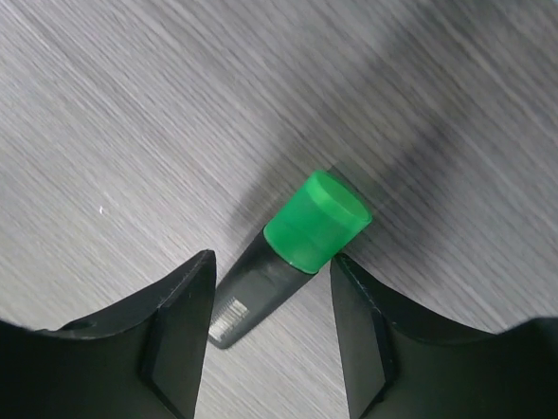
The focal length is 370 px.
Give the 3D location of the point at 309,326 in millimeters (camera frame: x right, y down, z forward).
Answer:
(14, 54, 171)

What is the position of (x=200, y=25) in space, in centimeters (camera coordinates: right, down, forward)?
(-2.8, -6.5, 13.0)

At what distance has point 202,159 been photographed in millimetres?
152

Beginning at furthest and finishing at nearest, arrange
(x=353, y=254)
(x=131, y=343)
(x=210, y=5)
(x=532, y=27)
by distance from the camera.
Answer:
(x=353, y=254) > (x=210, y=5) > (x=532, y=27) > (x=131, y=343)

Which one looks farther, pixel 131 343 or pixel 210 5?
pixel 210 5

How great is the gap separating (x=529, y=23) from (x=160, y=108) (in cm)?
12.6

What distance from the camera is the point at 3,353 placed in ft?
0.13

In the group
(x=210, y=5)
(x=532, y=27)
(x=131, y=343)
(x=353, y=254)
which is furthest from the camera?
(x=353, y=254)

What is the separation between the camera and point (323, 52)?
0.12m

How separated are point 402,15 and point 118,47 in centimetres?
10.4

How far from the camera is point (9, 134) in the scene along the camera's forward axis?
0.18 m

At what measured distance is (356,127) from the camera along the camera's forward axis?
0.13 metres

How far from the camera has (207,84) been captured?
138mm

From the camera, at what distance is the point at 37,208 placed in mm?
199

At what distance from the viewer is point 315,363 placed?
18.0 centimetres

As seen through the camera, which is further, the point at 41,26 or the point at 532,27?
the point at 41,26

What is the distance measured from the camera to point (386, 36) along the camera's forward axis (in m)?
0.11

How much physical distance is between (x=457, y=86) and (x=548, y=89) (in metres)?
0.02

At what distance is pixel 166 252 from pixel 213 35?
10.2cm

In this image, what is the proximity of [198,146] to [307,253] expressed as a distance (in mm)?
62

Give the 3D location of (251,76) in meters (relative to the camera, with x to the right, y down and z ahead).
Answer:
(-0.010, -0.047, 0.132)

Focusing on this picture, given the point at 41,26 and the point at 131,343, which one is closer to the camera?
the point at 131,343

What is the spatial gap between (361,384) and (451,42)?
0.10 metres
